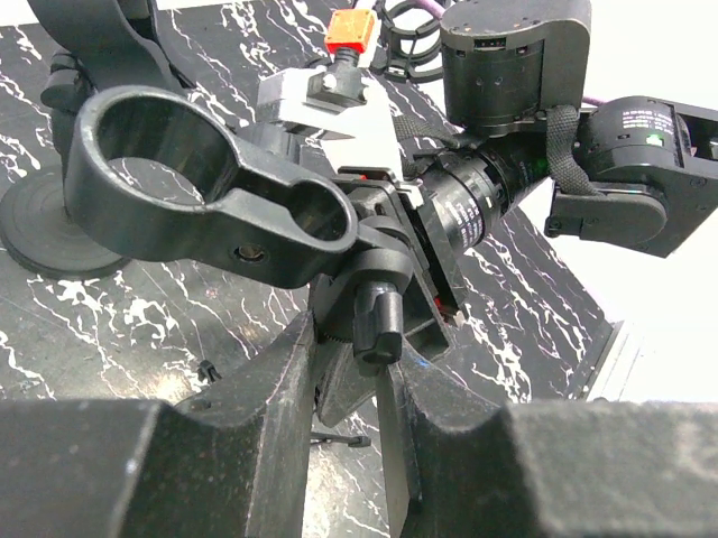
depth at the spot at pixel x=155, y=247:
8.5 centimetres
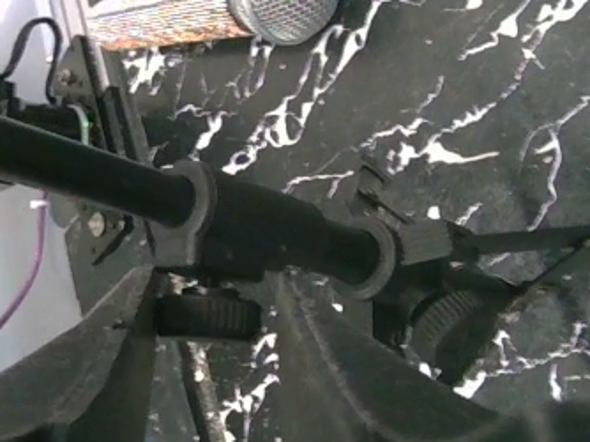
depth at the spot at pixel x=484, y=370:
29.1 centimetres
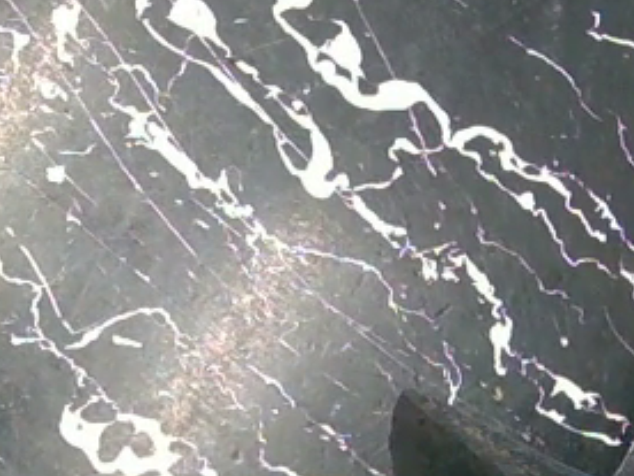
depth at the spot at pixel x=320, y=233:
35.3 centimetres
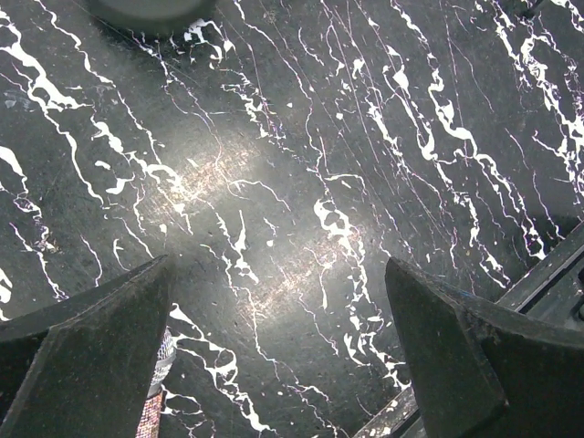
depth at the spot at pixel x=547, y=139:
40.7 centimetres
